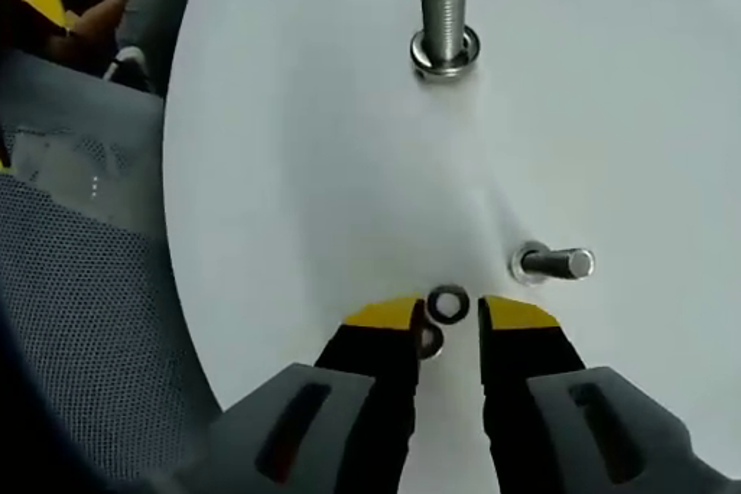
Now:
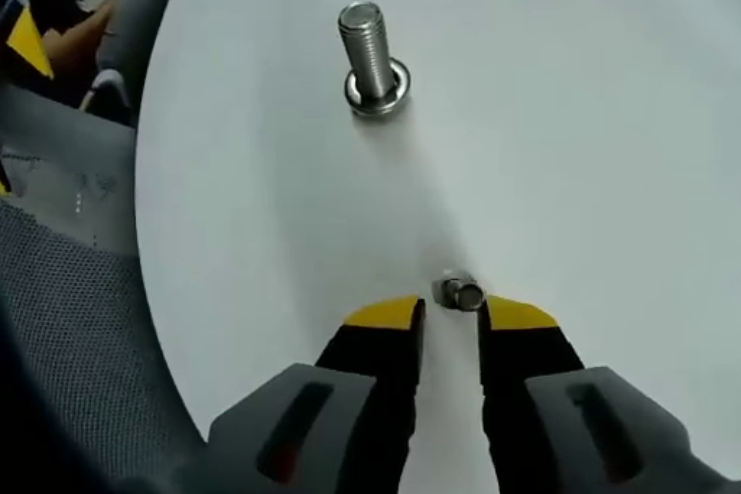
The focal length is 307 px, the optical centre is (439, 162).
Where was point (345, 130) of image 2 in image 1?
[406, 93]
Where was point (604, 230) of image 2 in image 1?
[658, 200]
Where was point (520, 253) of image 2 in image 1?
[586, 219]
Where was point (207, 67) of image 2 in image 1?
[245, 32]
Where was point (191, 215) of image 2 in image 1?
[230, 184]
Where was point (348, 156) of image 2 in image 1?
[412, 119]
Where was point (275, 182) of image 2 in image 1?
[330, 146]
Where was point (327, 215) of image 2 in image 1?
[390, 180]
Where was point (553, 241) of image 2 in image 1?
[615, 209]
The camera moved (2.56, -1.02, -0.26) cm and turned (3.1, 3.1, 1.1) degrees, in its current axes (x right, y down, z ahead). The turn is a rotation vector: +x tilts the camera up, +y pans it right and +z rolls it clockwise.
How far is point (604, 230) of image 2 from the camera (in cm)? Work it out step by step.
In image 1: (658, 200)
Lens distortion: too large to triangulate
Depth by eye ≈ 14.6 cm
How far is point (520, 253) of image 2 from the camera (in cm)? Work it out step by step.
In image 1: (586, 219)
Lens distortion: too large to triangulate
Depth by eye ≈ 14.1 cm
